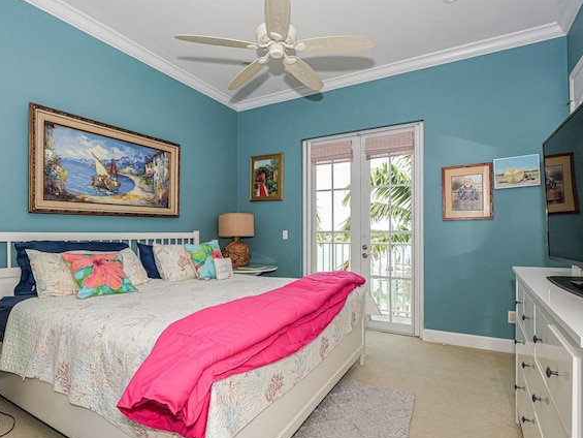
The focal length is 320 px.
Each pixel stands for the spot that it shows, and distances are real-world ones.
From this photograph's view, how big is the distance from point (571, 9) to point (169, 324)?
12.1ft

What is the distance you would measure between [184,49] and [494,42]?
300 centimetres

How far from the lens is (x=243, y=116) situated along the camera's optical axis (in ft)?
15.1

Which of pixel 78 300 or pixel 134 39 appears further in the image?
pixel 134 39

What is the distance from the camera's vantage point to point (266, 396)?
1373 mm

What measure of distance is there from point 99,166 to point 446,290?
3.51 meters

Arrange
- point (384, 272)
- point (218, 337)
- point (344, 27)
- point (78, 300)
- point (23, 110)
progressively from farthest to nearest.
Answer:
point (384, 272) → point (344, 27) → point (23, 110) → point (78, 300) → point (218, 337)

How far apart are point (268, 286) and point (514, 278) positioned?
2.31m

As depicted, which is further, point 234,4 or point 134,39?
point 134,39

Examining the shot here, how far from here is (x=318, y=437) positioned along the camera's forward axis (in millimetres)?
1729

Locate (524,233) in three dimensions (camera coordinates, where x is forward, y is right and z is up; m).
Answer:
(2.95, 2.15, -0.14)

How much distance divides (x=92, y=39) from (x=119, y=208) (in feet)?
4.80

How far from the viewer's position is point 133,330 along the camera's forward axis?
139 cm

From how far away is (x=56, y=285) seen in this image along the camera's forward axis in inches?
81.4

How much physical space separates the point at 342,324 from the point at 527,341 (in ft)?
3.46

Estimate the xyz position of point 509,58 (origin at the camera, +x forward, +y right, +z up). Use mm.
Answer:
(3081, 2057, 1510)

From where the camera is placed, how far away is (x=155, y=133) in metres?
3.42

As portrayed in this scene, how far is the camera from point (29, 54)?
2.45 m

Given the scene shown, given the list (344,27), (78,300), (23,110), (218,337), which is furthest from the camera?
(344,27)

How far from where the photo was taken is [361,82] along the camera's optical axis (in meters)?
3.79

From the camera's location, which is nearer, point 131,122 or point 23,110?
point 23,110

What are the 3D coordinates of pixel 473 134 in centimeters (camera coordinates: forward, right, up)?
(321, 180, 83)

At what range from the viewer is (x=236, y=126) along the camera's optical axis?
4.62 meters
